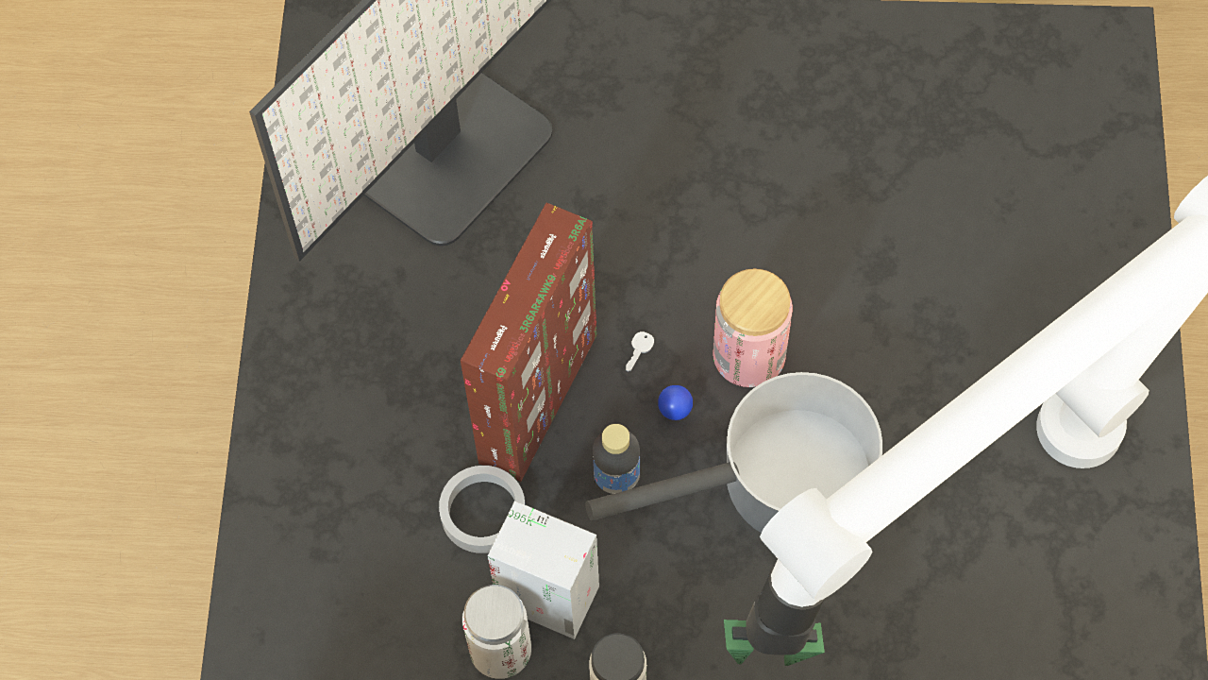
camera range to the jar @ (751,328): 7.7 feet
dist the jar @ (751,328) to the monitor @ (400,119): 1.5 feet
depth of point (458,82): 8.3 feet
